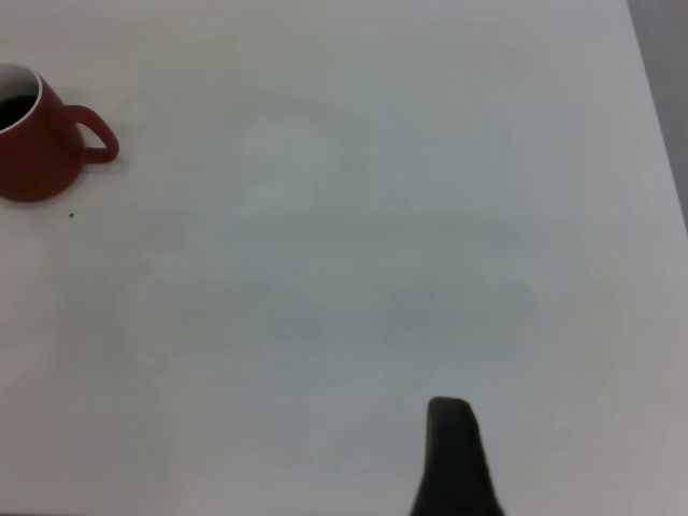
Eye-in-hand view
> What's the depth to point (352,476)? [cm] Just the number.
46.3
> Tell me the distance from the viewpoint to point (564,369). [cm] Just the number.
50.5
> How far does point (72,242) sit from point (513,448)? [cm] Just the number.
39.2
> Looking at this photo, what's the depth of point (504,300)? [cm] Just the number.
53.4
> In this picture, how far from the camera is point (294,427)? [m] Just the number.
0.481
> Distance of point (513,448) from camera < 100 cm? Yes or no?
Yes
